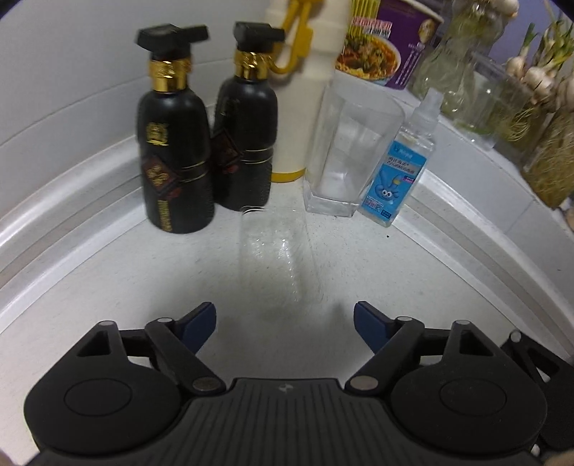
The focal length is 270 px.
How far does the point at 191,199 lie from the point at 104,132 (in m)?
0.088

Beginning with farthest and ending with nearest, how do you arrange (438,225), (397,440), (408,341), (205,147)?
1. (438,225)
2. (205,147)
3. (408,341)
4. (397,440)

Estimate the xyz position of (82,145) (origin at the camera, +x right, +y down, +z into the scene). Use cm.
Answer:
(-14.5, -6.8, 14.0)

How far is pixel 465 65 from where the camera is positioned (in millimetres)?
177

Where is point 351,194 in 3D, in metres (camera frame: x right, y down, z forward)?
(0.061, -0.043, 0.237)

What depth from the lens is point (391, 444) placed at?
3.9 centimetres

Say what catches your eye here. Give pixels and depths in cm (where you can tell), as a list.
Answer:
- yellow strap [301,42]: 14.3 cm
- small spray bottle [398,169]: 20.4 cm
- purple noodle cup [390,44]: 18.7 cm
- white counter [108,272]: 16.5 cm
- glass tumbler [352,154]
- clear plastic bottle [280,258]

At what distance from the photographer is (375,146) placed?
7.68 inches

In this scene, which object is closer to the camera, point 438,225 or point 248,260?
point 248,260

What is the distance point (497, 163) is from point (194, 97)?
25.3 cm

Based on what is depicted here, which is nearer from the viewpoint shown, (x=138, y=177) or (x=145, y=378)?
(x=145, y=378)

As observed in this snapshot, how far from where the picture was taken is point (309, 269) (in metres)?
0.202

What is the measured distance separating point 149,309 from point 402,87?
0.316 m

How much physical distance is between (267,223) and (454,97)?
0.231m

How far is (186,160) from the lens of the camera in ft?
0.512

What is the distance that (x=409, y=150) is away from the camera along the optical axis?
189 mm

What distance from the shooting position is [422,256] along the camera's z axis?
23.4 cm

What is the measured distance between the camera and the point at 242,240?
20.8cm
